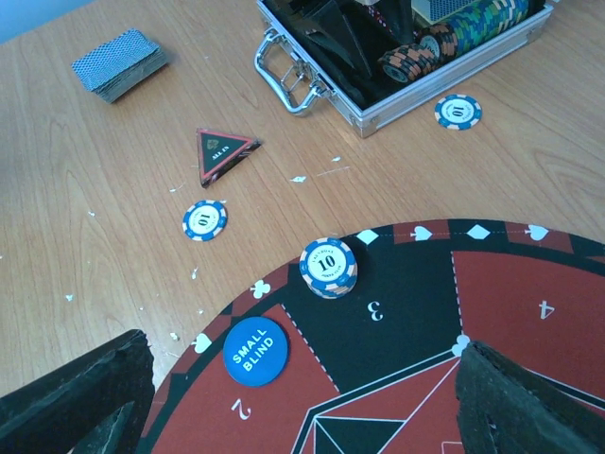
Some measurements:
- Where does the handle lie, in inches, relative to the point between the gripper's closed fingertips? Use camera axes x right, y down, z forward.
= (-1.2, -8.8, 11.0)
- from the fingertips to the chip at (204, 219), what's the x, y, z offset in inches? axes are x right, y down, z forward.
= (-3.4, -1.5, 9.1)
